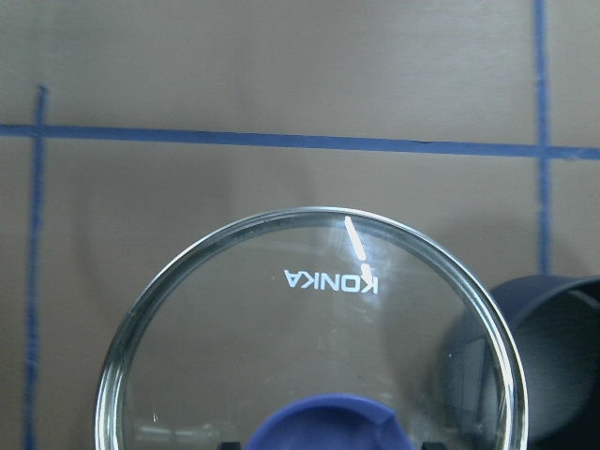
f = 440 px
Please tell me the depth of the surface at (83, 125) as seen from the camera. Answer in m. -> The depth is 0.343 m.
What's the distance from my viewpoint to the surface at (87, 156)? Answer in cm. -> Somewhere near 34.2 cm.
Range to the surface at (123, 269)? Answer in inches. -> I'd estimate 13.4 in.
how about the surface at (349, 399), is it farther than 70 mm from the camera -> Yep.
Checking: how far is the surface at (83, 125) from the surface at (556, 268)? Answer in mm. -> About 389 mm.
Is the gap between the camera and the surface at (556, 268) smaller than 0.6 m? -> Yep.
